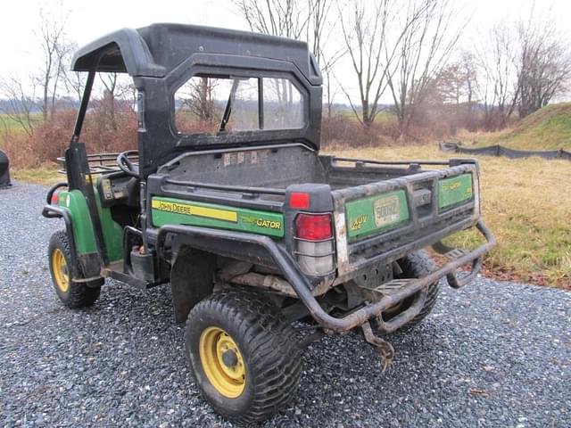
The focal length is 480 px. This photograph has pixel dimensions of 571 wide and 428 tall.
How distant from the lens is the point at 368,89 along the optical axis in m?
25.2

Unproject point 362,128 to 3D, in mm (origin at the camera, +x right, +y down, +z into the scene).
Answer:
(3675, -4057, 22906)

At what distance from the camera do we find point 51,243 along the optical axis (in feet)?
13.7

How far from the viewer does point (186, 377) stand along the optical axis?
10.2ft

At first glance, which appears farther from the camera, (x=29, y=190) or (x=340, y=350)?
(x=29, y=190)

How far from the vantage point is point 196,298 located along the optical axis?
3039 millimetres

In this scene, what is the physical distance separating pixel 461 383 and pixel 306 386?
97 centimetres

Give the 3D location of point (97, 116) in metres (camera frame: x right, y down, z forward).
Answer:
(-4.18, -2.17, 10.70)

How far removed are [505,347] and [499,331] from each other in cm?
26

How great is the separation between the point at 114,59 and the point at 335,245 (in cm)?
257

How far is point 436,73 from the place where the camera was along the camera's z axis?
2623 cm

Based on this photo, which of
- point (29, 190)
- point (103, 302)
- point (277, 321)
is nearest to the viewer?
point (277, 321)

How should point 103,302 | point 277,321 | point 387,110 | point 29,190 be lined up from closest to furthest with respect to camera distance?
point 277,321 → point 103,302 → point 29,190 → point 387,110

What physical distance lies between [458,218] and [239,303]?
1.61 meters

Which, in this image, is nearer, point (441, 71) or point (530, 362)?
point (530, 362)

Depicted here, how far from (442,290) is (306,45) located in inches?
102

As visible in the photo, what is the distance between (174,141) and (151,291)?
1.92 meters

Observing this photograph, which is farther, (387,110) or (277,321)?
(387,110)

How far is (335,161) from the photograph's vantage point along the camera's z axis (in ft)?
13.6

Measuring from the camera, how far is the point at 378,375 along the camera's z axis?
3105 millimetres

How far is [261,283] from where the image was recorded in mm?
2654

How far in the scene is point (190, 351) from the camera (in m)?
2.82

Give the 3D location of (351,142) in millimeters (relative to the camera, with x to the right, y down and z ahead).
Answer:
(2992, -3233, 21656)
